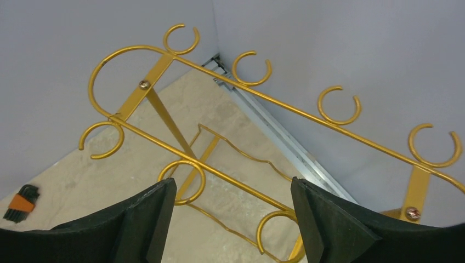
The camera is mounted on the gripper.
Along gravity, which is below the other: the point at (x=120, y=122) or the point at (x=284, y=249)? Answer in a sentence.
It's the point at (x=284, y=249).
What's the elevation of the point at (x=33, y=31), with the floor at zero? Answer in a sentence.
It's 26.0cm up.
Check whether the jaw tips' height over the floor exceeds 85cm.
nope
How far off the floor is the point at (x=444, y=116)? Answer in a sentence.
It's 28.3cm up.
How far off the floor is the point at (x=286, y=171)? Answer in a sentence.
Its height is 0.0cm.
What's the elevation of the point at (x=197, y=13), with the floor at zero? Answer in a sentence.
It's 13.6cm up.
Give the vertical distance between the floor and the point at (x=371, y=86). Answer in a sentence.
It's 25.0cm up.
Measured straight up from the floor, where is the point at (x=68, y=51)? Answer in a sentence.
It's 20.9cm up.
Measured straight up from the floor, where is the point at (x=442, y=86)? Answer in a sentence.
It's 31.0cm up.
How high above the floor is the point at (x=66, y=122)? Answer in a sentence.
It's 8.3cm up.
